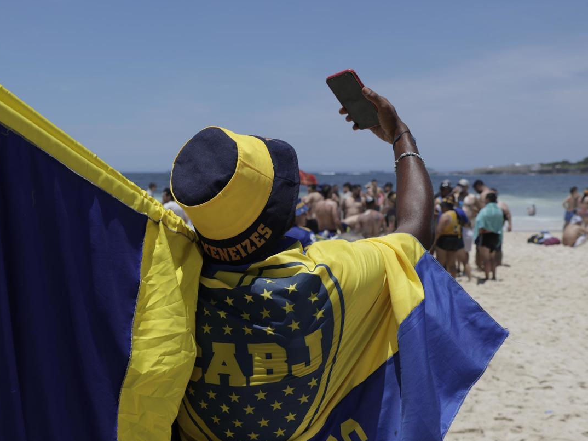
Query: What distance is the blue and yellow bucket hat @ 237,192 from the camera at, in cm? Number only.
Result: 149.4
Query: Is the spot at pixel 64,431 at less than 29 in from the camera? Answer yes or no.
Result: no
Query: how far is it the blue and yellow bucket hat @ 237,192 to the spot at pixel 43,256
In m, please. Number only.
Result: 0.378
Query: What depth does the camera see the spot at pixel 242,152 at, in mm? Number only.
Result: 1504
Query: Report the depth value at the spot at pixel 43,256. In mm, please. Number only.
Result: 1471
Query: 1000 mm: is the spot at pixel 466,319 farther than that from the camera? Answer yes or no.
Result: yes
